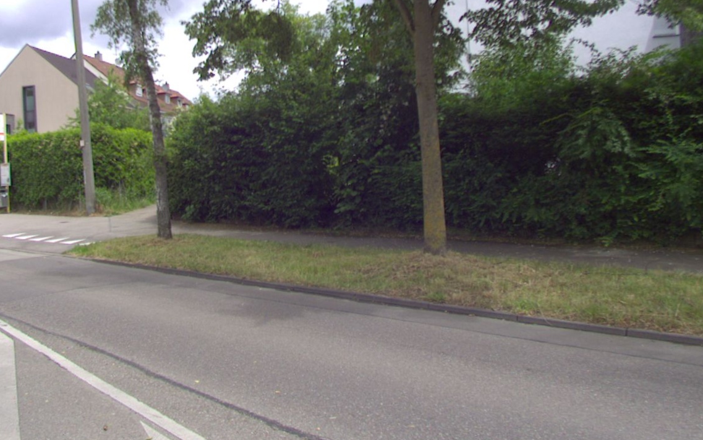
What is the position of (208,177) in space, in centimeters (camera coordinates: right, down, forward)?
(-368, -105, 1546)

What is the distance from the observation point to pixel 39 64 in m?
46.7

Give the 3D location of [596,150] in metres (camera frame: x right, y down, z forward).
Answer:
(3.95, -1.13, 10.78)

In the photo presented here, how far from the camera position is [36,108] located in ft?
154

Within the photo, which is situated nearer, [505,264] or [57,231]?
[505,264]

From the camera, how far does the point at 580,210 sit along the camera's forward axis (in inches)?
443

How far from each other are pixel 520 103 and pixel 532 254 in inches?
115

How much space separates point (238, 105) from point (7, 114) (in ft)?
134

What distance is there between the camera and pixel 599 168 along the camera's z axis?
36.1ft

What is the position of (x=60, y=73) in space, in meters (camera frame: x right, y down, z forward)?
(-24.70, -12.05, 48.98)

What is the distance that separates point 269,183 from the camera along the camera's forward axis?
48.0 ft

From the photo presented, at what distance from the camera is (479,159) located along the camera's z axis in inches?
481

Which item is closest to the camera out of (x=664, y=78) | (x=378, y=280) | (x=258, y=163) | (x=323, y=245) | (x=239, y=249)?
(x=378, y=280)

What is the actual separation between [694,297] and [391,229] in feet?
22.3

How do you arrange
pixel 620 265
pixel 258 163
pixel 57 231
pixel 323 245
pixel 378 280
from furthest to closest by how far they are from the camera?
pixel 57 231
pixel 258 163
pixel 323 245
pixel 620 265
pixel 378 280

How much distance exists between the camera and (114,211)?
807 inches

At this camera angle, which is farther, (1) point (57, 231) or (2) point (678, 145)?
(1) point (57, 231)

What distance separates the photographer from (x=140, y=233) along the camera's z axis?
55.6ft

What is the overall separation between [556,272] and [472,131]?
4034mm

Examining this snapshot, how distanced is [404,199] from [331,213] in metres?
3.12

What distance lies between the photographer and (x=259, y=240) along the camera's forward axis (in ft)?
47.8

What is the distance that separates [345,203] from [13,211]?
1708 cm
